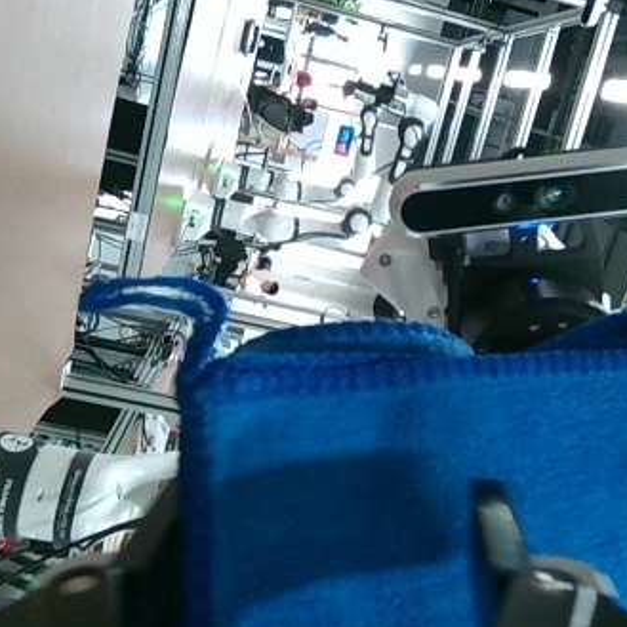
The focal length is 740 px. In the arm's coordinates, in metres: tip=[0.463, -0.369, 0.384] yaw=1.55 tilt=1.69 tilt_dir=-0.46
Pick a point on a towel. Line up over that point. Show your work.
Towel: at (414, 505)
Going straight down, the gripper lands: left of the image
Offset right in the image ≈ 0.024 m
Offset up in the image ≈ 0.007 m
Image right, in the arm's axes = (cos(yaw), sin(yaw)) = (cos(1.55), sin(1.55)) = (0.021, 1.000)
Image up, in the arm's axes = (-sin(yaw), cos(yaw)) = (-1.000, 0.021)
Move = offset right · image right + offset up · image up = 0.024 · (0.021, 1.000) + 0.007 · (-1.000, 0.021) = (-0.006, 0.024) m
Goal = tip + move = (0.463, -0.369) + (-0.006, 0.024) = (0.457, -0.345) m
Length of the move = √((-0.006)² + 0.024²) = 0.025 m
Lined up before moving (within 0.02 m)? 0.025 ≥ 0.02, so no
